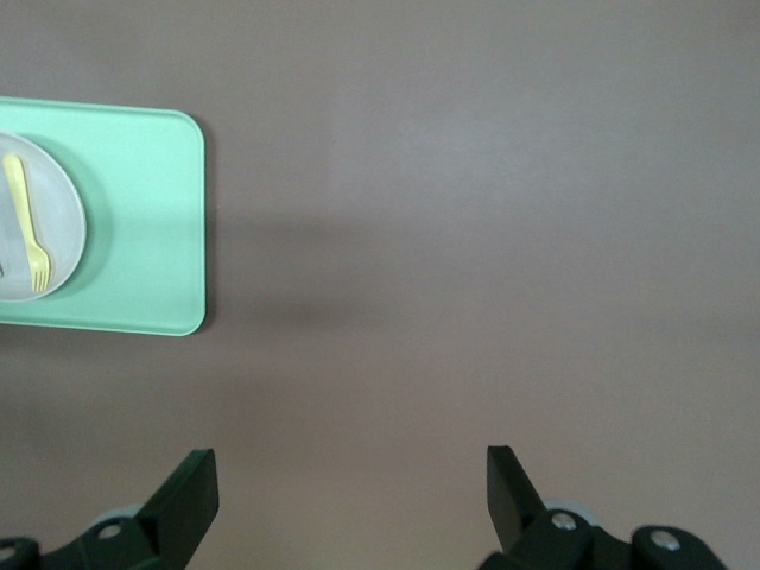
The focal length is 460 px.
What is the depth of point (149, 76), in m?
0.513
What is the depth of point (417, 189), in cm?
53.5
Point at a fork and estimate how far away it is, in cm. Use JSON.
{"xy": [38, 258], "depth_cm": 55.1}
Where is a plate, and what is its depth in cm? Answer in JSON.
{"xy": [54, 198], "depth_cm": 54.0}
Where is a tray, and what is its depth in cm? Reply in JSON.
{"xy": [133, 160], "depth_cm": 53.1}
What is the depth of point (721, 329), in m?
0.565
